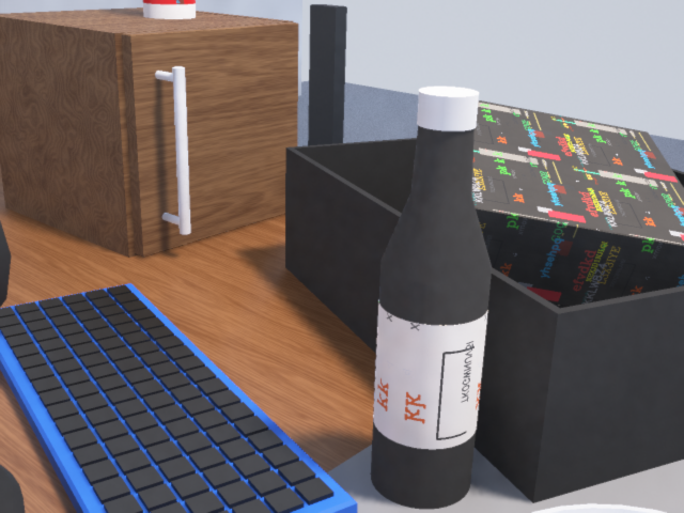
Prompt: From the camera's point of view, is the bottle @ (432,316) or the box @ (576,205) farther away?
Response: the box

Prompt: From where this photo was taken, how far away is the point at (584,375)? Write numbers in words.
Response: eighteen inches

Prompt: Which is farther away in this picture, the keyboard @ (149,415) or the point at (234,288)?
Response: the point at (234,288)

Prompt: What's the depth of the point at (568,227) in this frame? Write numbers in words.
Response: twenty-two inches

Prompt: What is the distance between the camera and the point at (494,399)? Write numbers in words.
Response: twenty inches

